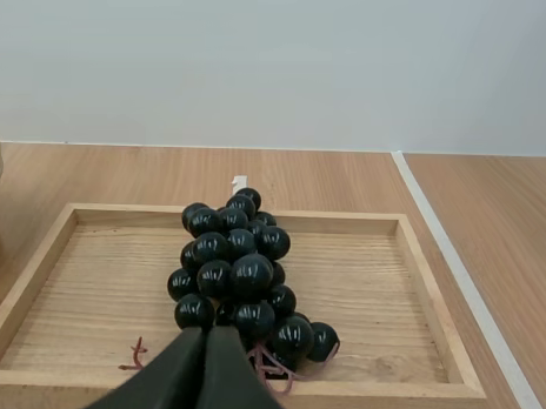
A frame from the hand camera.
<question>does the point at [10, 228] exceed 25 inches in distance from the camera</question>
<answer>nope</answer>
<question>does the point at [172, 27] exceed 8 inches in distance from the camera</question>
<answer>yep</answer>
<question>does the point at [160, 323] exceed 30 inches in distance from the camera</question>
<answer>nope</answer>
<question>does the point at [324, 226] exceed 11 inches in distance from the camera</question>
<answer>yep</answer>
